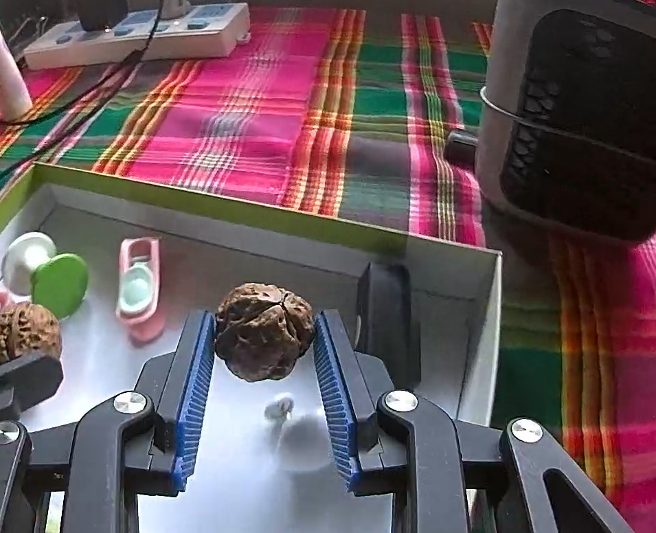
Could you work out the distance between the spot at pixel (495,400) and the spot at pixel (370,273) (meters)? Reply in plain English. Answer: ~0.074 metres
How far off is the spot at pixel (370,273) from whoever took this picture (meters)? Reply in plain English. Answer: Approximately 0.158 metres.
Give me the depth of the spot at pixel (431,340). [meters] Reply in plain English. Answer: It's about 0.170 metres away.
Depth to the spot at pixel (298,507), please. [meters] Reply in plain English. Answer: 0.133 metres.
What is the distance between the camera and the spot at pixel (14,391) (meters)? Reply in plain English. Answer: About 0.101 metres.
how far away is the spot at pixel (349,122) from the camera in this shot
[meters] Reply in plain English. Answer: Roughly 0.260 metres from the viewpoint.
